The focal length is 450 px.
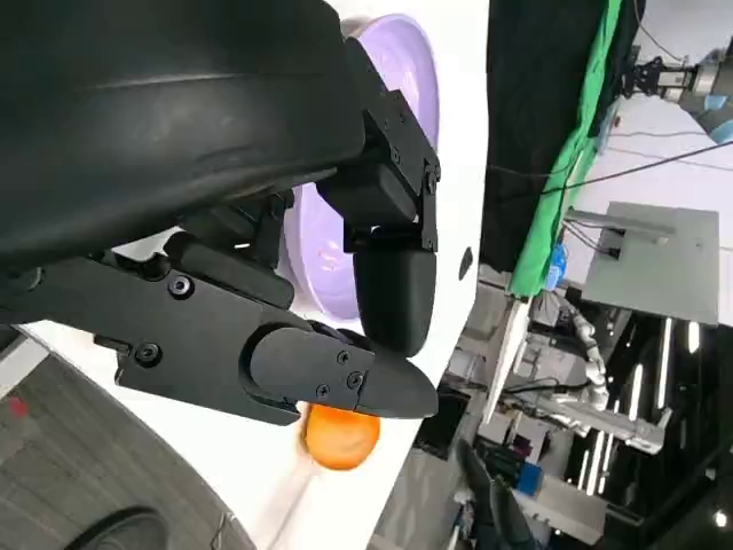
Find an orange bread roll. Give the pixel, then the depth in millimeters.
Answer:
[339, 439], 381 millimeters

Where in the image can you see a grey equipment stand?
(647, 257)

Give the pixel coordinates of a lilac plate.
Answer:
[407, 69]

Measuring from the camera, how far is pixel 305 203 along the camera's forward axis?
26.9cm

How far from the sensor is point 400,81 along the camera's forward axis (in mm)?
327

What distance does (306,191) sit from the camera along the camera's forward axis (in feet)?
0.859

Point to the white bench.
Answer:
[465, 139]

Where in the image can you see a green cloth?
(568,150)
